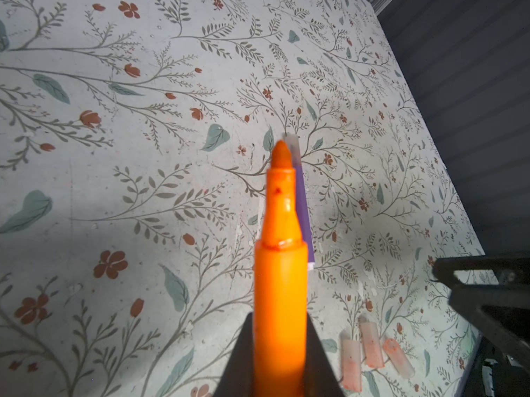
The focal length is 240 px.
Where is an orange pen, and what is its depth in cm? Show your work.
Position in the image: (281, 250)
Edge pixels: (254, 270), (307, 270)
Apparent size = 307 - 254 = 53 px
Real size ≈ 1.4 cm
Distance = focal length * real size / apparent size = 240 * 1.4 / 53 = 6.3 cm
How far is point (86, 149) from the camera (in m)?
0.15
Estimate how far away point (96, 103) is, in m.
0.17
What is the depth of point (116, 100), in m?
0.17
